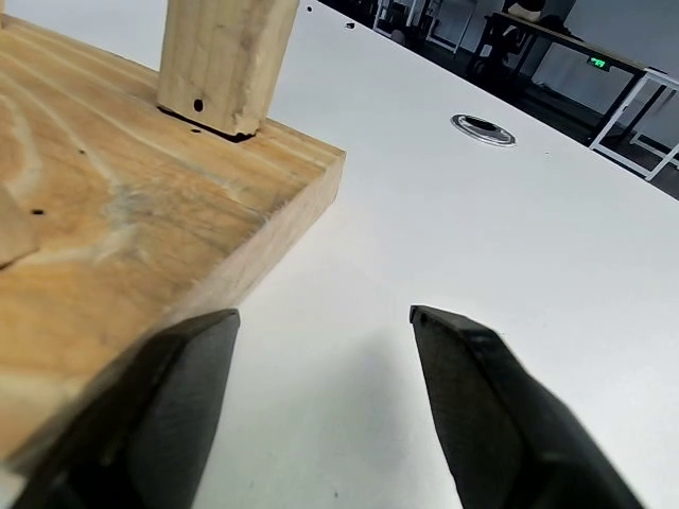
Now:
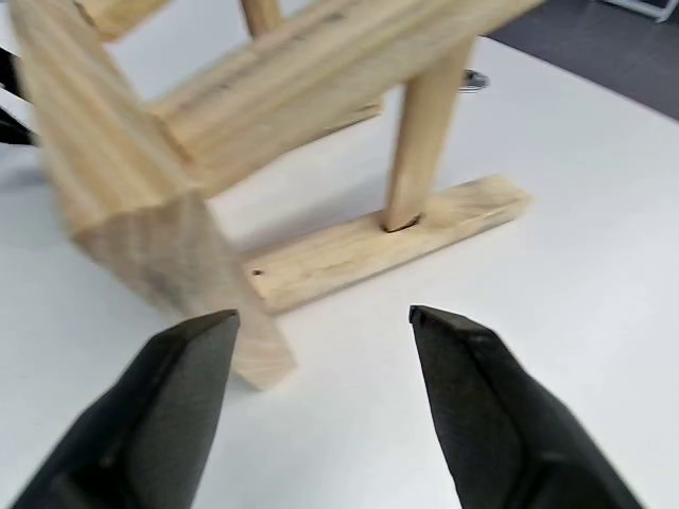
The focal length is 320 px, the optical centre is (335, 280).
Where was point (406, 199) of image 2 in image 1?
moved
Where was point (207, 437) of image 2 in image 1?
on the gripper
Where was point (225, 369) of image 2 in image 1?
on the gripper
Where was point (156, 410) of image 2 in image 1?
on the gripper
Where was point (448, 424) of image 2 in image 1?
on the gripper
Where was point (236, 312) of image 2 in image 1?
on the gripper
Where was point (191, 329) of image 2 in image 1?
on the gripper
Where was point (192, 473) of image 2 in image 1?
on the gripper
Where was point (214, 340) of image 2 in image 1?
on the gripper
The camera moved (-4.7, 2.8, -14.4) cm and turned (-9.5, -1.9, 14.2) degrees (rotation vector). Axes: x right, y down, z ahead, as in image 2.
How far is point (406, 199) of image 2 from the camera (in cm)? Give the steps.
Match in image 1: it moved, so can't triangulate
Depth: about 20.2 cm
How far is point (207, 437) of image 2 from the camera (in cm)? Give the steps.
Match in image 1: it moves with the camera, so can't triangulate
Depth: about 8.0 cm
